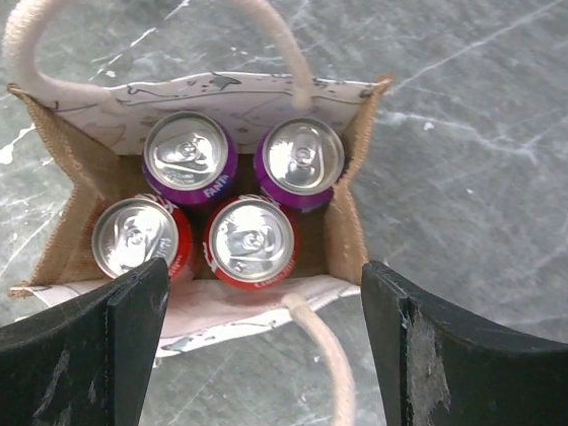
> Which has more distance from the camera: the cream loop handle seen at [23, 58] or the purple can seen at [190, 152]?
The more distant is the purple can.
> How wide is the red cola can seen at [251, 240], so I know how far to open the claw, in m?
Around 0.062 meters across.
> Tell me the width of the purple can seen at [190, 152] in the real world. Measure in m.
0.063 meters
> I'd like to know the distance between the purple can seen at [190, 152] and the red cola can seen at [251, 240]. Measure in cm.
The distance is about 7.1 centimeters.
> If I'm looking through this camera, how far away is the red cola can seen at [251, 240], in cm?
Maybe 25.7 centimeters.
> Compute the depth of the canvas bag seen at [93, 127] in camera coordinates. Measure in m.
I'd say 0.279 meters.
